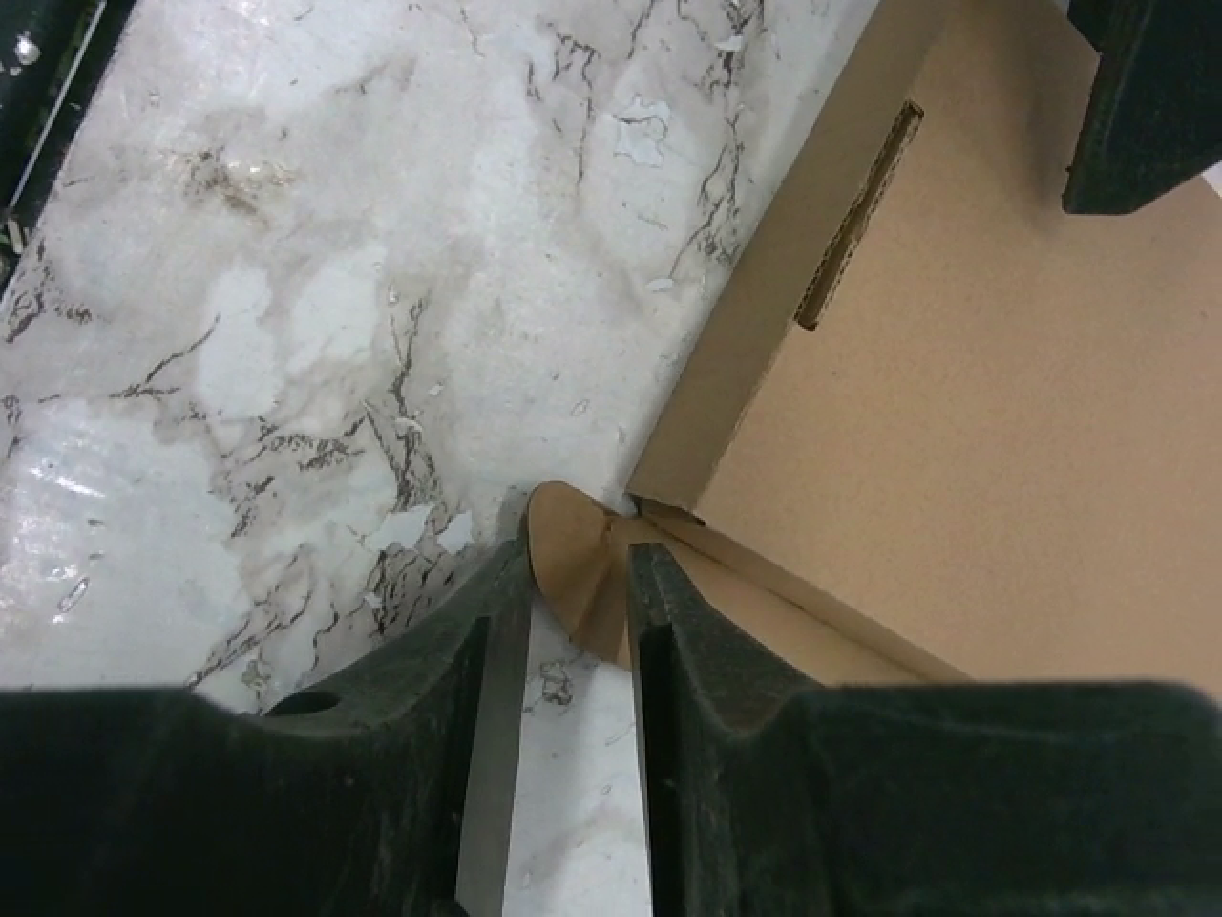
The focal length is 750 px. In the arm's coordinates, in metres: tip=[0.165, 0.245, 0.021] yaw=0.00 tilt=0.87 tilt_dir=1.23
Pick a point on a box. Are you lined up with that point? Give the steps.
Box: pixel (961, 467)
Going straight down, the gripper lands at: (572, 549)
Error right in the picture ≈ 0.073 m
Error up in the picture ≈ 0.016 m
Picture right, in the arm's axes = (cos(yaw), sin(yaw)) = (cos(0.00), sin(0.00)) = (1.000, 0.000)
Picture up, in the arm's axes = (-sin(yaw), cos(yaw)) = (0.000, 1.000)
Move = error right × picture right + error up × picture up = 0.073 × (1.000, 0.000) + 0.016 × (0.000, 1.000) = (0.073, 0.016) m
New position = tip + move = (0.165, 0.245) + (0.073, 0.016) = (0.238, 0.261) m
Distance to move = √(0.073² + 0.016²) = 0.075 m
Lined up (within 0.02 m)? 0.075 ≥ 0.02, so no
